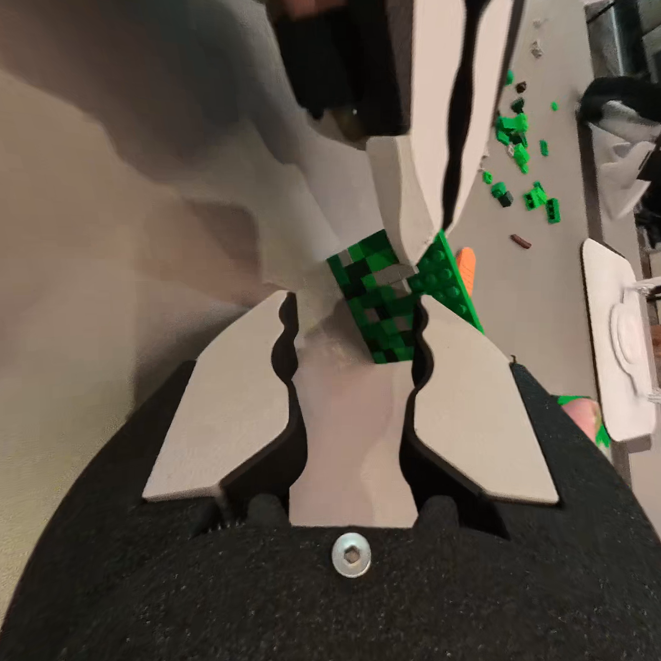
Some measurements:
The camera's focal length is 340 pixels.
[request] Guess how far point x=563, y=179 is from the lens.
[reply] The depth of point x=563, y=179 is 36 centimeters.
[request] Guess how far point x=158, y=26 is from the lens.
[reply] The depth of point x=158, y=26 is 15 centimeters.
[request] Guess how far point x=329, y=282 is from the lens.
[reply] The depth of point x=329, y=282 is 18 centimeters.
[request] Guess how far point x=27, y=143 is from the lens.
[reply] The depth of point x=27, y=143 is 12 centimeters.
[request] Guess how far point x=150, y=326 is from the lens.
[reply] The depth of point x=150, y=326 is 13 centimeters.
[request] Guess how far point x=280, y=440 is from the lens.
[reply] The depth of point x=280, y=440 is 7 centimeters.
